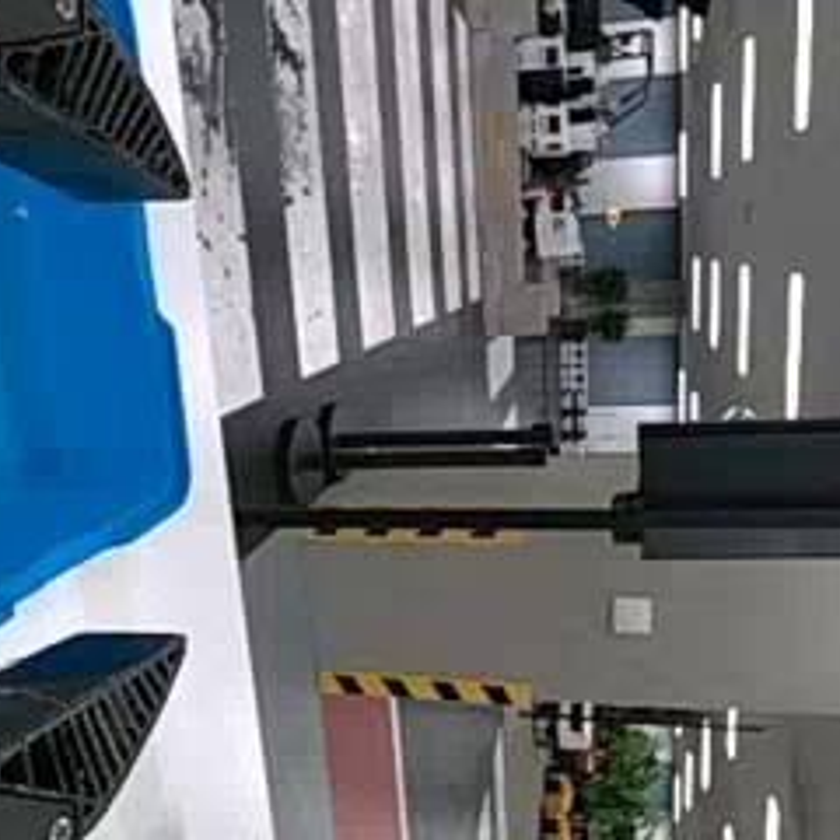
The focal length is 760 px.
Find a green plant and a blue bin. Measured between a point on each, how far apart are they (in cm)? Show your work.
Green plant: at (614, 785), depth ≈ 850.2 cm
Blue bin: at (5, 404), depth ≈ 44.1 cm
Gap in the image plane ≈ 461.5 cm
Depth gap = 850.2 - 44.1 = 806.1 cm
Total distance = √(gap in the image plane² + depth gap²) = √(461.5² + 806.1²) = 928.9 cm
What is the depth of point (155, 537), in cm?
58.3
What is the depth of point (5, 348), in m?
0.441
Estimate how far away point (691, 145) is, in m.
9.672
